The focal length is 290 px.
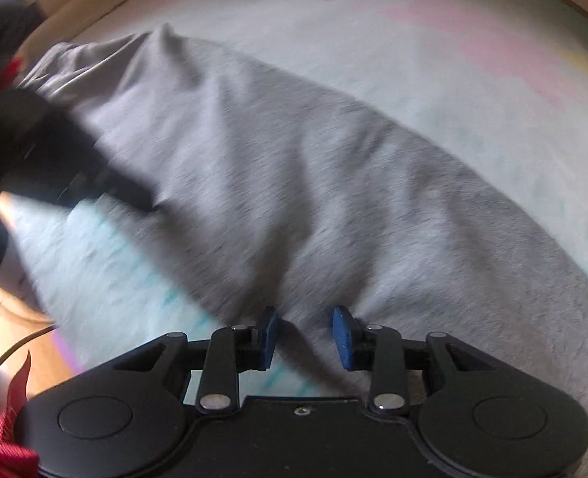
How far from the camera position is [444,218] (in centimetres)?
17.0

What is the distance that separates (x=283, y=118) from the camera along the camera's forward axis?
22.3 centimetres

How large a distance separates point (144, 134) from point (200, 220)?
128mm

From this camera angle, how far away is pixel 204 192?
202 mm

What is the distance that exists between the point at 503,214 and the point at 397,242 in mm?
85

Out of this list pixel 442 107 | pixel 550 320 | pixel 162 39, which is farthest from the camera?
pixel 162 39

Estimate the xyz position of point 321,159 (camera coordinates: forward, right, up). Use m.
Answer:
(0.200, 0.019, 0.055)

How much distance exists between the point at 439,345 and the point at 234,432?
0.215ft

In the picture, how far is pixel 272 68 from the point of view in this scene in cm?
25.6

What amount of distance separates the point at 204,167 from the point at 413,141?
0.514 ft

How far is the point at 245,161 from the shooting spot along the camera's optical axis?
20.8 cm

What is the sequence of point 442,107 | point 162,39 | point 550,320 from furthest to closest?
point 162,39, point 442,107, point 550,320

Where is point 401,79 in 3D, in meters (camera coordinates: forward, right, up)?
(0.231, 0.096, 0.149)

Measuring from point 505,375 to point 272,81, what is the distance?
0.274 meters

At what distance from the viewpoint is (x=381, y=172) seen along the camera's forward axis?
0.623 ft

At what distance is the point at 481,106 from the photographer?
21.2cm

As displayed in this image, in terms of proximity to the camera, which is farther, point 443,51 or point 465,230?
point 443,51

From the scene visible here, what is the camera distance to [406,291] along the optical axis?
0.157 m

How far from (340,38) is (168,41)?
8.69 inches

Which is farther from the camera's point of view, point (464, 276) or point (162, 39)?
point (162, 39)

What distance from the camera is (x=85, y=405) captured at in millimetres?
47

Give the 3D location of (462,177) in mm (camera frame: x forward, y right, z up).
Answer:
(182, 119, 46)
